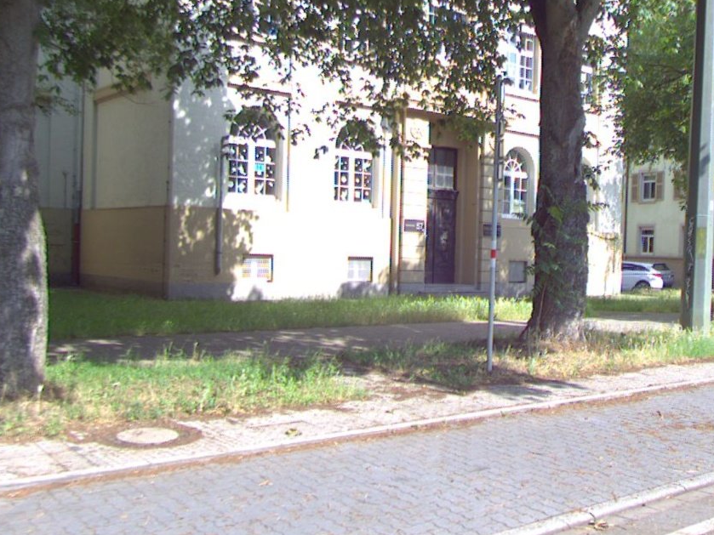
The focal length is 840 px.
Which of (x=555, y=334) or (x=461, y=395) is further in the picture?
(x=555, y=334)

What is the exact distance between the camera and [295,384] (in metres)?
8.48

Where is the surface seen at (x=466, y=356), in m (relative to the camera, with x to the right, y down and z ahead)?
(1.38, 1.07, 10.48)

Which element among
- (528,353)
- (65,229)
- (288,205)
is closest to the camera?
(528,353)

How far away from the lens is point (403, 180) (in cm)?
2451

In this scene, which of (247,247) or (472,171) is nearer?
(247,247)

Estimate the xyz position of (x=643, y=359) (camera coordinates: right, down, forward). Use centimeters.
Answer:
(371, 115, 1067)

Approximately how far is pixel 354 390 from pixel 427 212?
17.7 m

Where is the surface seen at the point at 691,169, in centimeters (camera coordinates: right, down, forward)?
(551, -155, 1357)

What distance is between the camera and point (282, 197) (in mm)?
22689

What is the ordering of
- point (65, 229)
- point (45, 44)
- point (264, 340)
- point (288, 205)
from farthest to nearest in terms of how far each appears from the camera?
point (65, 229) > point (288, 205) > point (264, 340) > point (45, 44)

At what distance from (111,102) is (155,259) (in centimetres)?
556

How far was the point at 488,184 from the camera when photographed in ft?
86.8

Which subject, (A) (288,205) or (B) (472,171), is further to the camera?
(B) (472,171)

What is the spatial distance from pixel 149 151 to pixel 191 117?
1678 millimetres

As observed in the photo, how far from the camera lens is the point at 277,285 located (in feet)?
73.6

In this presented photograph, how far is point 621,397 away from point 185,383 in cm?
435

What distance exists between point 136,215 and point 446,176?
9764 mm

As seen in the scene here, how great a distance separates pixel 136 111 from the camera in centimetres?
2274

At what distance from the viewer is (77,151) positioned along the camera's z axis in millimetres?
25732

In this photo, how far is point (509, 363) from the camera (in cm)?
989

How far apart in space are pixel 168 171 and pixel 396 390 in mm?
13862

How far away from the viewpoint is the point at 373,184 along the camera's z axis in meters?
24.7
